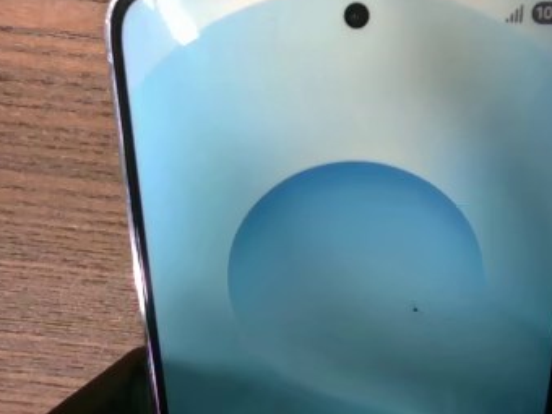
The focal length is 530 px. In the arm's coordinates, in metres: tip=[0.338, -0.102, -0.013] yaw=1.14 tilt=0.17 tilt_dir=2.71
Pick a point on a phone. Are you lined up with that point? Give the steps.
Phone: at (361, 109)
Going straight down, the gripper lands at: (348, 375)
Error right in the image: about 0.001 m
Error up in the image: about 0.050 m
Image right, in the arm's axes = (cos(yaw), sin(yaw)) = (cos(1.14), sin(1.14)) = (0.418, 0.909)
Image up, in the arm's axes = (-sin(yaw), cos(yaw)) = (-0.909, 0.418)
Move = error right * image right + error up * image up = 0.001 * (0.418, 0.909) + 0.050 * (-0.909, 0.418) = (-0.045, 0.022) m
New position = tip + move = (0.338, -0.102) + (-0.045, 0.022) = (0.293, -0.080) m
Distance to move = sqrt((-0.045)^2 + 0.022^2) = 0.050 m
Lined up (within 0.02 m)? 0.050 >= 0.02, so no
